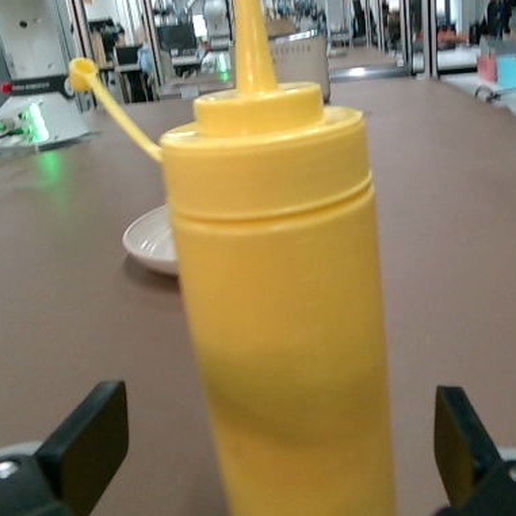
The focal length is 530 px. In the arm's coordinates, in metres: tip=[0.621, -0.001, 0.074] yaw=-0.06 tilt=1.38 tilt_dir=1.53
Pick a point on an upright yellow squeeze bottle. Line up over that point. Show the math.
Upright yellow squeeze bottle: pixel (283, 327)
Where the gripper would land: (285, 396)
Error right in the picture ≈ 0.004 m
Error up in the picture ≈ -0.014 m (measured in the arm's xy plane; from this camera angle, the point appears above the landing spot)
Picture right, in the arm's axes = (cos(yaw), sin(yaw)) = (cos(-0.06), sin(-0.06)) = (0.998, -0.060)
Picture up, in the arm's axes = (-sin(yaw), cos(yaw)) = (0.060, 0.998)
Move = error right × picture right + error up × picture up = 0.004 × (0.998, -0.060) + (-0.014) × (0.060, 0.998) = (0.003, -0.014) m
Target = tip + move = (0.621, -0.001) + (0.003, -0.014) = (0.624, -0.015) m
Length of the move = √(0.003² + (-0.014)²) = 0.014 m
Lined up before the move (within 0.02 m)? 0.014 < 0.02, so yes
